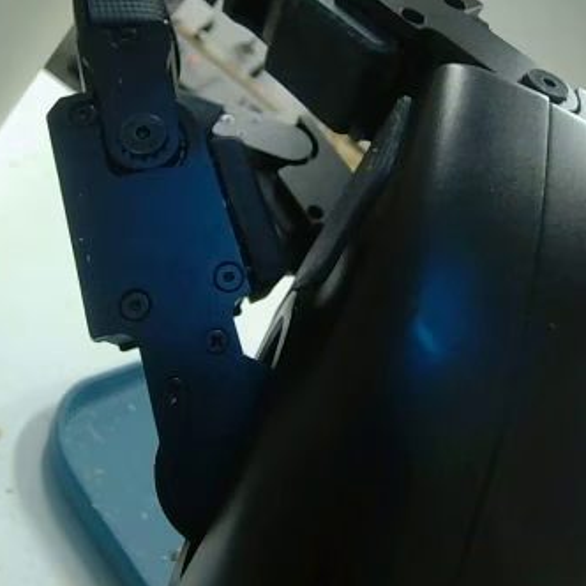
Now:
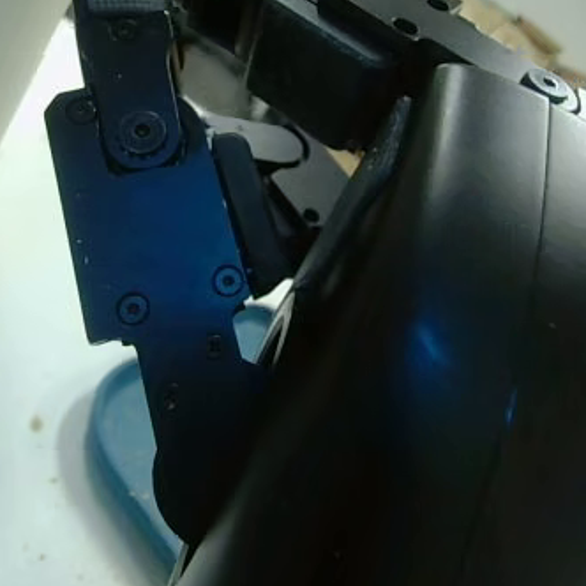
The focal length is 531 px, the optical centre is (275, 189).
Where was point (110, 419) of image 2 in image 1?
[70, 435]
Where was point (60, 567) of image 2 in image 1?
[14, 579]
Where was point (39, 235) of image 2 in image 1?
[5, 254]
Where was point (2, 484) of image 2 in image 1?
out of view
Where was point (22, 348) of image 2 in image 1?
out of view
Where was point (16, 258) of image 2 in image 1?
out of view
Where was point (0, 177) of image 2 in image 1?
out of view
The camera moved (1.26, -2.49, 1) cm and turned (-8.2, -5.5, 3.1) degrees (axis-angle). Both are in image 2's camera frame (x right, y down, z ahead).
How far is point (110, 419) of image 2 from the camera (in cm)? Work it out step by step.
Same point in image 1: (70, 435)
Lens distortion: small
With the camera's turn undone = (70, 435) rotated by (8.2, 5.5, -3.1) degrees = (146, 351)
Shift in y = 351 - 419 = -68 px
Pixels from centre = 351 - 189 = 162 px
Depth = (focal length × move down - pixels from centre × move ahead) / shift = (531 × (-2.49) - 162 × 1) / (-68) = (-1322.19 - 162) / (-68) = -1484.19 / (-68) = 21.8 cm
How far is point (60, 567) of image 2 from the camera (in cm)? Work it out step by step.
Same point in image 1: (14, 579)
Lens distortion: small
With the camera's turn undone = (14, 579) rotated by (8.2, 5.5, -3.1) degrees = (110, 471)
Shift in y = 471 - 567 = -96 px
Pixels from centre = 471 - 189 = 282 px
Depth = (focal length × move down - pixels from centre × move ahead) / shift = (531 × (-2.49) - 282 × 1) / (-96) = (-1322.19 - 282) / (-96) = -1604.19 / (-96) = 16.7 cm
